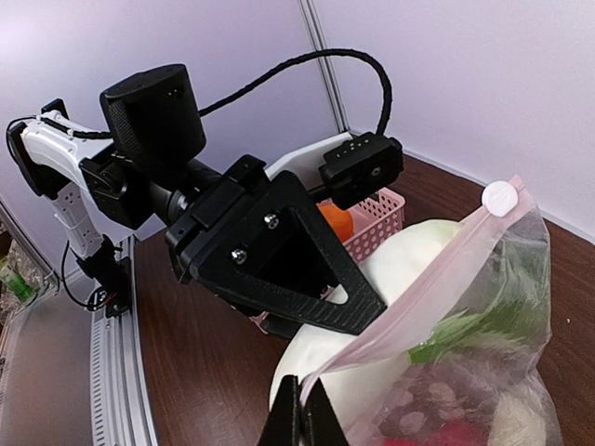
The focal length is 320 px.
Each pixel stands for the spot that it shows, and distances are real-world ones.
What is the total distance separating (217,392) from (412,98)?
2.253ft

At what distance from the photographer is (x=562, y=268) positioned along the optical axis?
351mm

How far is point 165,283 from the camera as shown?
60.9 cm

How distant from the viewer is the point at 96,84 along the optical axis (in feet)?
2.004

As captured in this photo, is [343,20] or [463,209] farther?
[343,20]

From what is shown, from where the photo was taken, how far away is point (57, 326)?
0.590 m

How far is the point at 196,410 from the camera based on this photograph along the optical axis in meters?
0.365

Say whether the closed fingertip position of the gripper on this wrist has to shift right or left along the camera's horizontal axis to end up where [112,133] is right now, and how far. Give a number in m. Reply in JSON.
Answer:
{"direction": "left", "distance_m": 0.130}

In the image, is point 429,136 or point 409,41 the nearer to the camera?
point 409,41

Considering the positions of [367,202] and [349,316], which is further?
[367,202]

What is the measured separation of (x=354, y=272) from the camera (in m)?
0.118

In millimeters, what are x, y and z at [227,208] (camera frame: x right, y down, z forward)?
(-34, -6, 142)

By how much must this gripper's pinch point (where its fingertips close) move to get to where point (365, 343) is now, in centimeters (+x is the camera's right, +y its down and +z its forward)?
(1.8, -1.6, 0.0)

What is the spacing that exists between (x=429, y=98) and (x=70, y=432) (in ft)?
3.124

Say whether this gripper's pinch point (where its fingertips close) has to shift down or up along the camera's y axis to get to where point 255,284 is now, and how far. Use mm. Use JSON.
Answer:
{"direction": "up", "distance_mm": 29}

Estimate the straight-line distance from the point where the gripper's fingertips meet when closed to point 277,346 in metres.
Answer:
0.354

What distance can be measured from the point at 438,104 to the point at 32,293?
124.2 cm

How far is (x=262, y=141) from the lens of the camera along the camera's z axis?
0.883 metres

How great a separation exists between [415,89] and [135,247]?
80.3cm

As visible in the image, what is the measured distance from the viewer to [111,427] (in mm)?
356

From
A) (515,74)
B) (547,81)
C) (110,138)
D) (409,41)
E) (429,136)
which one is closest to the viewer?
(110,138)

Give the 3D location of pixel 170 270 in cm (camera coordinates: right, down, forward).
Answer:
(-28.5, 10.8, 63.9)

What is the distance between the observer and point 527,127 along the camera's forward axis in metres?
0.422

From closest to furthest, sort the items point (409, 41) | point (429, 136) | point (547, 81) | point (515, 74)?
point (547, 81), point (515, 74), point (409, 41), point (429, 136)

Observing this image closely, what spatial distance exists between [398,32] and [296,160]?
571 mm

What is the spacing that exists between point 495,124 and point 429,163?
21.0 centimetres

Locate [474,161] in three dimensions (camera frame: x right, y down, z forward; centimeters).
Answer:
(35.4, -12.3, 57.3)
